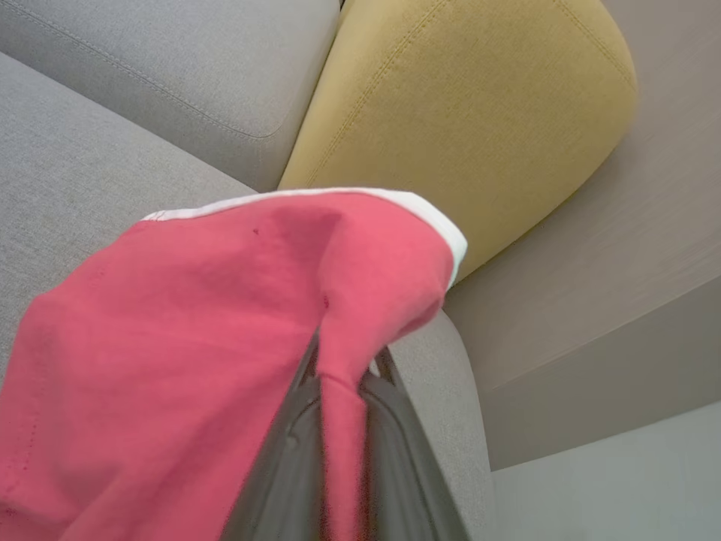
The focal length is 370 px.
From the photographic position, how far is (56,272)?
21.5 cm

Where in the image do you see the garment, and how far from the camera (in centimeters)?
[162, 338], 11.3 centimeters

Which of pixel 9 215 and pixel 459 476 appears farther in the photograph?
pixel 459 476

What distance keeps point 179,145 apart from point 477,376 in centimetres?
49.9

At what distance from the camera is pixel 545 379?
444mm

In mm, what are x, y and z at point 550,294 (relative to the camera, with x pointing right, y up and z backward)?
(235, -31, -467)

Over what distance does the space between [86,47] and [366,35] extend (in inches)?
13.05

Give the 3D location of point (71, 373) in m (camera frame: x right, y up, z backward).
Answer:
(-0.093, -0.033, -0.111)

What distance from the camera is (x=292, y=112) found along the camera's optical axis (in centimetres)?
65.6

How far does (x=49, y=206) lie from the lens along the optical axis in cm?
24.2

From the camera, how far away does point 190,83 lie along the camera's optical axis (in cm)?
49.8

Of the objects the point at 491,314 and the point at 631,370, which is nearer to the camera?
the point at 631,370

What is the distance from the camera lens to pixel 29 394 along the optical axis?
118 mm

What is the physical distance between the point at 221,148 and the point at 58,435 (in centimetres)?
46.7

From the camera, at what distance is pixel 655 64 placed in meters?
0.496

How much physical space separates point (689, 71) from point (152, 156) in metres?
0.600

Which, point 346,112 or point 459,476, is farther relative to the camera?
point 346,112

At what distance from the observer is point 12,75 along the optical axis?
309 millimetres
